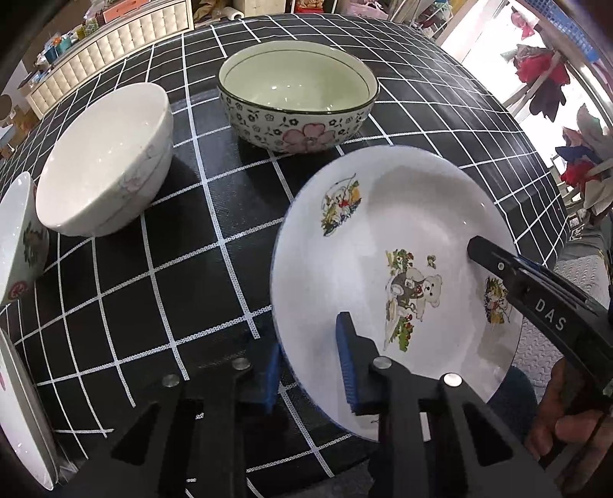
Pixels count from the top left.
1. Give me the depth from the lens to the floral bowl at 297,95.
0.157 m
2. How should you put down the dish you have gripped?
Lower it slowly and gently.
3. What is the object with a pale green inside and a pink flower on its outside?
It is a bowl.
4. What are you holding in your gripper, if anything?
I'm holding a white plate with cartoon animal pictures on it.
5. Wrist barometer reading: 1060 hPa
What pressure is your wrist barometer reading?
My wrist barometer reads 1060 hPa.
